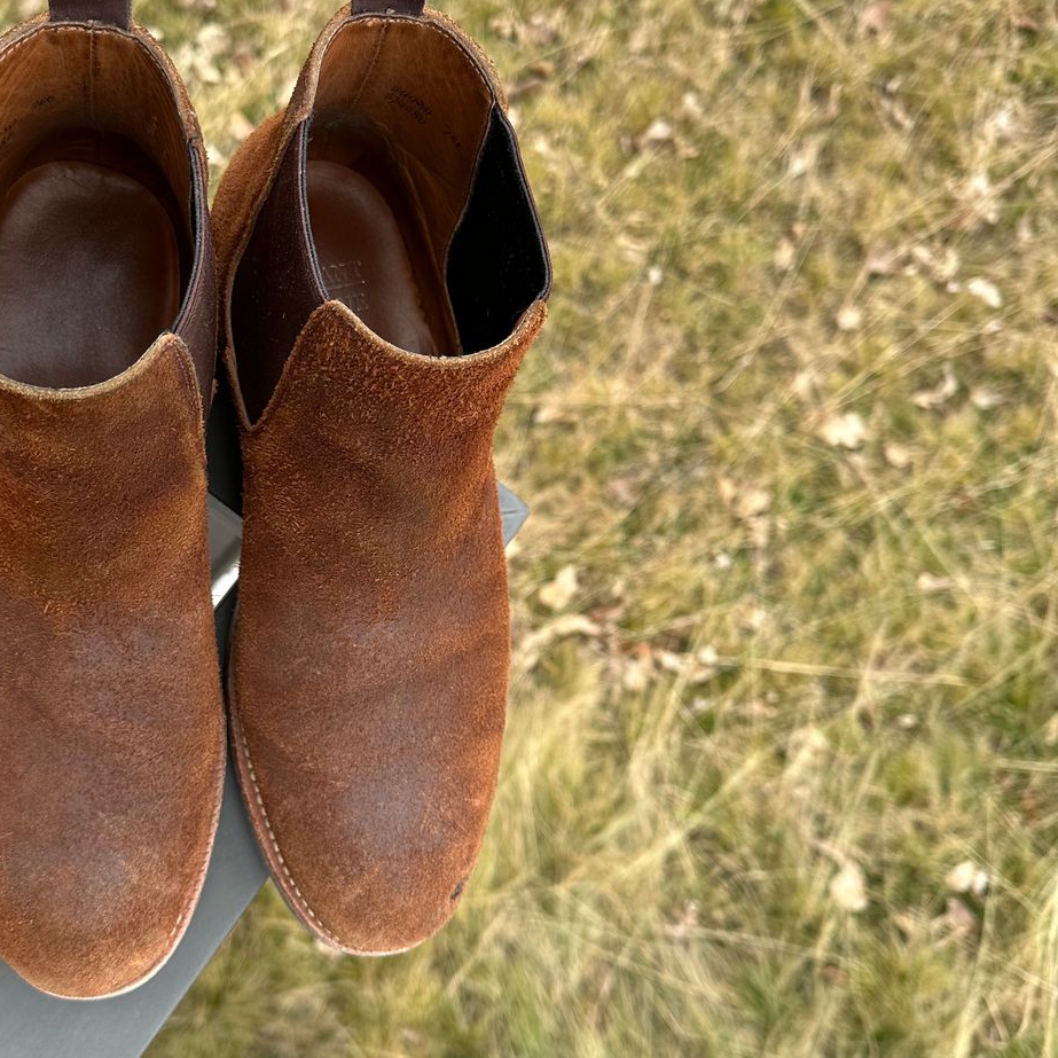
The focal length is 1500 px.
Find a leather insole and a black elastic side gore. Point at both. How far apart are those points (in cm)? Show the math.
Leather insole: at (79, 266), depth: about 50.7 cm
Black elastic side gore: at (275, 283), depth: about 46.4 cm
Gap in the image plane: about 7.0 cm
Depth gap = 50.7 - 46.4 = 4.3 cm
Total distance = sqrt(gap in the image plane^2 + depth gap^2) = sqrt(7.0^2 + 4.3^2) = 8.2 cm
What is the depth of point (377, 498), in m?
0.459
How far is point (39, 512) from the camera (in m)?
0.429
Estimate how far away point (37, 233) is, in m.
0.504
